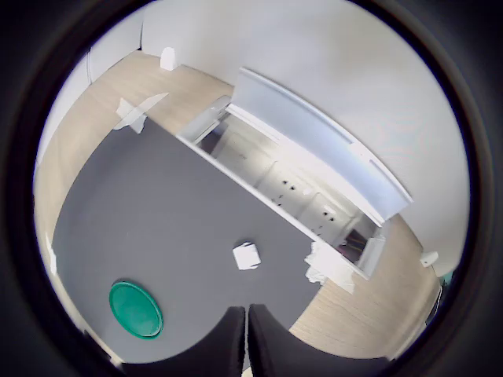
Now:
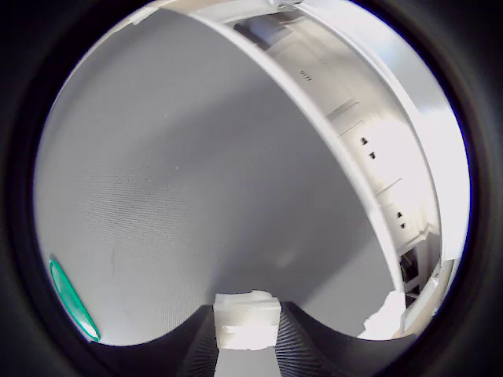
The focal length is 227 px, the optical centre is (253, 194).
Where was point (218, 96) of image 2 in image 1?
[212, 187]
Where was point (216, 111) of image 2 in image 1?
[213, 192]
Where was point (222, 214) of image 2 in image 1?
[224, 223]
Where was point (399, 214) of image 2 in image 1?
[325, 213]
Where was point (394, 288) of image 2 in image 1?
[310, 239]
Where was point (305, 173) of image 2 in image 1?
[246, 205]
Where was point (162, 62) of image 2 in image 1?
[184, 173]
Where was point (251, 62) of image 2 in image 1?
[219, 170]
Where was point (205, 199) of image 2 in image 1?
[218, 220]
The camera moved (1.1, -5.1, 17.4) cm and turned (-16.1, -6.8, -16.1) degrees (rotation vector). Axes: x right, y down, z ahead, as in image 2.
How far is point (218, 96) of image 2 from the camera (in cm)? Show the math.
Match in image 1: (212, 187)
Lens distortion: too large to triangulate
Depth by eye ≈ 7.8 cm
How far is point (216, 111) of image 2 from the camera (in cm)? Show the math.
Match in image 1: (213, 192)
Lens distortion: too large to triangulate
Depth by eye ≈ 7.8 cm
